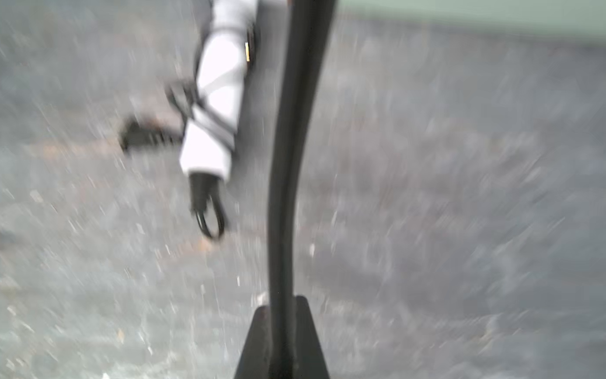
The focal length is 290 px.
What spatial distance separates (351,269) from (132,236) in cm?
16.7

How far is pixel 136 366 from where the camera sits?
0.651ft

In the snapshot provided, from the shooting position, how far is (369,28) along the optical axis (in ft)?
0.895

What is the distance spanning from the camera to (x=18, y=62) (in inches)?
10.14

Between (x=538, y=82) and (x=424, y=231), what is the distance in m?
0.161

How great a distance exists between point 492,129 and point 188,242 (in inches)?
10.04

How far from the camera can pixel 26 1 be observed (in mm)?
278

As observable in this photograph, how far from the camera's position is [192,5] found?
279mm

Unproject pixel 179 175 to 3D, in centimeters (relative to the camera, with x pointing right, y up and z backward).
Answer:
(-10.2, 1.1, -23.2)

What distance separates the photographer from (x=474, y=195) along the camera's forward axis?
0.772 ft

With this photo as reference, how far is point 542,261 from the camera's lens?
22.5 cm

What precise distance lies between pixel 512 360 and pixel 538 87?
0.198 m

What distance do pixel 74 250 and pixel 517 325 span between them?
31.7 cm

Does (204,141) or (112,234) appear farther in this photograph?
(112,234)

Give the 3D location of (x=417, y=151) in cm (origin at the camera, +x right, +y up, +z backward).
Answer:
(9.0, 3.0, -24.3)

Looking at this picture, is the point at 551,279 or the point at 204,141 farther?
the point at 551,279

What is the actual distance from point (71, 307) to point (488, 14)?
0.387 m

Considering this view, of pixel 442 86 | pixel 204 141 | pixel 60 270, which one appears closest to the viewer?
pixel 204 141

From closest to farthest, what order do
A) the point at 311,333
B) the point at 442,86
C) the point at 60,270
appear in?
the point at 311,333 < the point at 60,270 < the point at 442,86

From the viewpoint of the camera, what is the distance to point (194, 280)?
0.699 ft

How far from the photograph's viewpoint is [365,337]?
20.9cm

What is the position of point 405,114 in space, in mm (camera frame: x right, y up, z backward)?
(85, 60, -251)

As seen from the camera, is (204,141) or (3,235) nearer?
(204,141)
